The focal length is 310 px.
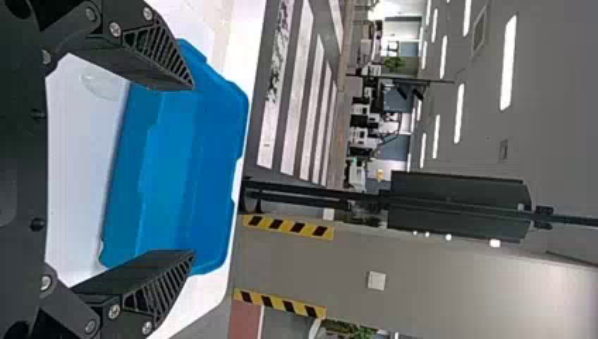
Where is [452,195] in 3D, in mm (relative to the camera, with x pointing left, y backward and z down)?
(-806, -1659, 150)

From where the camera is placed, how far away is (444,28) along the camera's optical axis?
7.43 m

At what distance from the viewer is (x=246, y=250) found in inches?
102.83

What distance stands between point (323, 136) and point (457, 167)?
2833 millimetres

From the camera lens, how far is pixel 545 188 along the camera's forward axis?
3.00 meters

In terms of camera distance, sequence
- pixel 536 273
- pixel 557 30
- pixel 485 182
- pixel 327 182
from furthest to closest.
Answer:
pixel 327 182 > pixel 557 30 > pixel 536 273 > pixel 485 182

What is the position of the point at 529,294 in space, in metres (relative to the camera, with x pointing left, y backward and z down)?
(-1.577, -2.119, 0.883)

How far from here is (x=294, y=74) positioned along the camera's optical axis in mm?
3656

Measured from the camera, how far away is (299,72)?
3872 millimetres

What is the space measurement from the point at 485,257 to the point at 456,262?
0.673 ft

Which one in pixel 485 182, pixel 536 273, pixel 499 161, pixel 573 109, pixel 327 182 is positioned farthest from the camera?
pixel 327 182

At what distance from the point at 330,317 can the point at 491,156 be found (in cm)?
358.1

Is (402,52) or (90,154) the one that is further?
(402,52)

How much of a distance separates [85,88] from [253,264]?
2419 mm

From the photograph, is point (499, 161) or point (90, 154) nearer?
point (90, 154)

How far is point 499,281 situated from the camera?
7.123 feet

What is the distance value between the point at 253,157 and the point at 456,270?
186.9 cm

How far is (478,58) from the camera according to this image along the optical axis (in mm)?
5640

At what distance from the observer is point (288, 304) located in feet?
8.13

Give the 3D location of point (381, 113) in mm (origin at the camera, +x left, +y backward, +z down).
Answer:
(-2186, -8621, -1530)

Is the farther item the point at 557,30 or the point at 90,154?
the point at 557,30

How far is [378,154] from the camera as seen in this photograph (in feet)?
28.38

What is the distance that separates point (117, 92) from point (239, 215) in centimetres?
225.9
